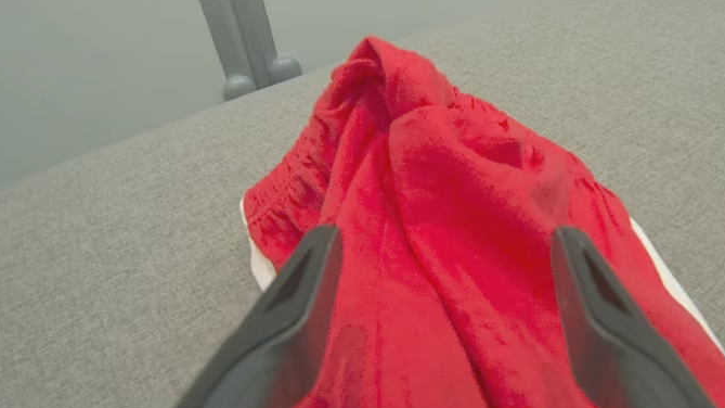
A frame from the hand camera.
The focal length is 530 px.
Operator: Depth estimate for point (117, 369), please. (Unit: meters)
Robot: 0.207 meters.
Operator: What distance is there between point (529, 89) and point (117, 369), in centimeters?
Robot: 26.3 centimeters.
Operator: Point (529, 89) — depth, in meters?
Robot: 0.323 meters.
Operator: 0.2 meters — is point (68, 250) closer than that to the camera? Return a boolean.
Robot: False
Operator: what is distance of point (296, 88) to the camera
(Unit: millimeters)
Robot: 387 millimeters.
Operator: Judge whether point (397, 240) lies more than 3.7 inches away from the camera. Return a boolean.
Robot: True
